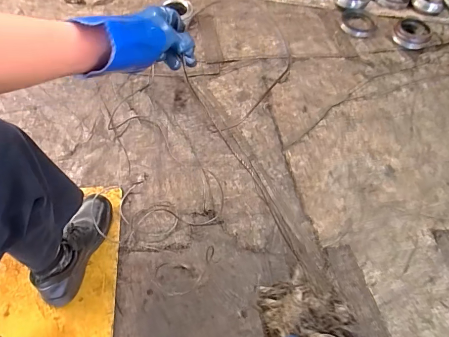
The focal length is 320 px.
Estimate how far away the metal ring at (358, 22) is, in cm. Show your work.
Edge pixels: (340, 24), (375, 25)
Real size ≈ 15.6 cm
Size in pixels = √((375 − 340)² + (25 − 24)²) = 35 px
Depth = focal length × real size / size in pixels = 320 × 15.6 / 35 = 142.6 cm
